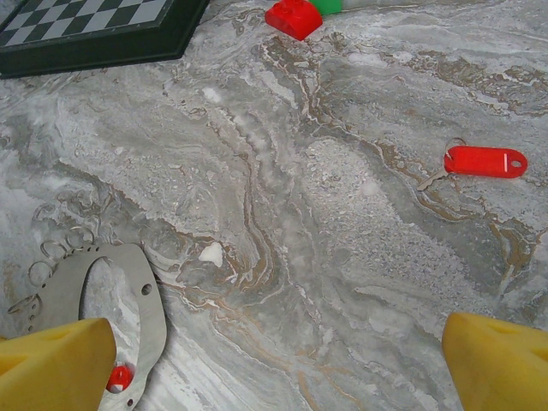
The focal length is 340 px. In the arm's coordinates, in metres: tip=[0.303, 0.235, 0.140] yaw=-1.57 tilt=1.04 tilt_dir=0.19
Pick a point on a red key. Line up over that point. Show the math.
Red key: at (490, 162)
Where the gripper would land: (345, 374)
Offset right in the image ≈ 0.111 m
Offset up in the image ≈ 0.118 m
Image right, in the arm's axes = (cos(yaw), sin(yaw)) = (cos(-1.57), sin(-1.57)) = (0.001, -1.000)
Image up, in the arm's axes = (-sin(yaw), cos(yaw)) = (1.000, 0.001)
Move = offset right × image right + offset up × image up = 0.111 × (0.001, -1.000) + 0.118 × (1.000, 0.001) = (0.118, -0.111) m
New position = tip + move = (0.303, 0.235) + (0.118, -0.111) = (0.421, 0.124) m
Distance to move = √(0.118² + (-0.111)²) = 0.162 m
Already lined up (within 0.02 m)? 0.162 ≥ 0.02, so no
